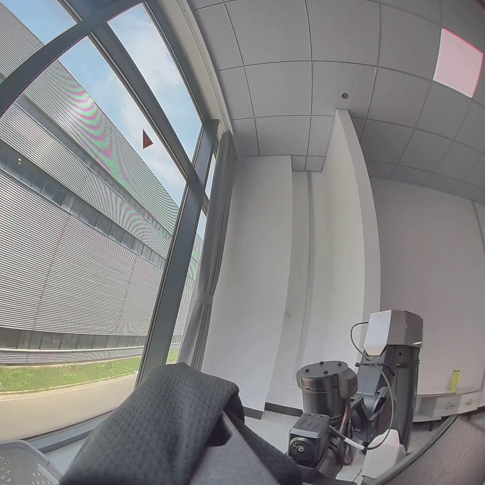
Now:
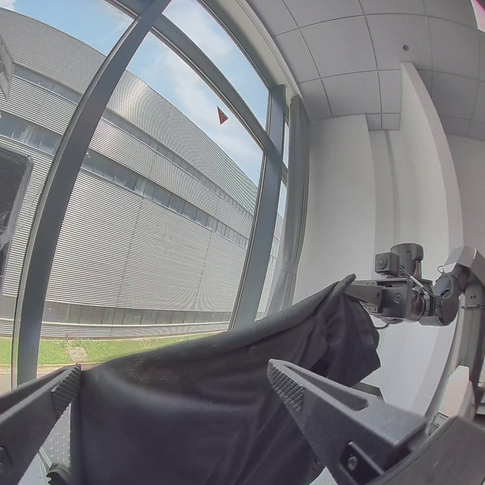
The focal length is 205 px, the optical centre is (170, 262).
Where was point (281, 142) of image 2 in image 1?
[205, 174]
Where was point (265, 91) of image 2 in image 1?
[198, 123]
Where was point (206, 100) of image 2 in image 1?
[134, 122]
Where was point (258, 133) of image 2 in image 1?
[183, 163]
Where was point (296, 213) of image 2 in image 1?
[213, 245]
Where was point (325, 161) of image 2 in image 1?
[247, 197]
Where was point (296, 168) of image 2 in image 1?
[218, 201]
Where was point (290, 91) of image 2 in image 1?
[223, 127]
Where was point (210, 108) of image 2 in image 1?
[137, 130]
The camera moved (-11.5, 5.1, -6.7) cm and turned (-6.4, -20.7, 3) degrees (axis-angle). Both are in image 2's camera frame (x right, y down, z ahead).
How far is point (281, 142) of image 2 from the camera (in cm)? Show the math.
In image 1: (205, 174)
Lens distortion: too large to triangulate
Estimated depth ≈ 154.4 cm
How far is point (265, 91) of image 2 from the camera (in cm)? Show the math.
In image 1: (198, 123)
Lens distortion: too large to triangulate
Estimated depth ≈ 154.4 cm
